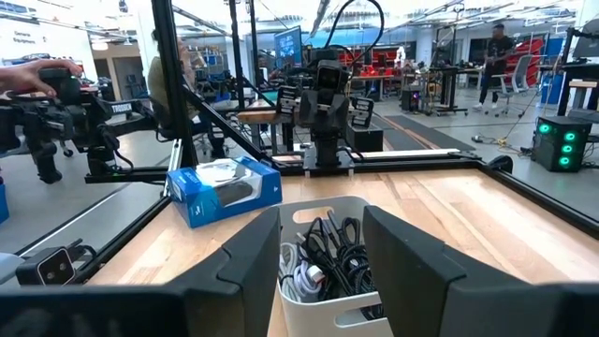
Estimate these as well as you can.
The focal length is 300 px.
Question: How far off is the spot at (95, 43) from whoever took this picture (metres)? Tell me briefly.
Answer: The camera is separated from the spot at (95, 43) by 4.238 m.

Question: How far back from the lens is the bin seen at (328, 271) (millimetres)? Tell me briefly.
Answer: The bin seen at (328, 271) is at a depth of 342 mm.

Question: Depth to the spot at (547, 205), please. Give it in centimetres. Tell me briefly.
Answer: The spot at (547, 205) is at a depth of 51.7 cm.

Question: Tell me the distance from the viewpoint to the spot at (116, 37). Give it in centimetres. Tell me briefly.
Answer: Looking through the camera, the spot at (116, 37) is about 430.2 cm away.

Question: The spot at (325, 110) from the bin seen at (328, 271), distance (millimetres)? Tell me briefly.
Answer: The straight-line distance between the spot at (325, 110) and the bin seen at (328, 271) is 341 mm.

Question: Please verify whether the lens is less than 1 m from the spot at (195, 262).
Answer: yes

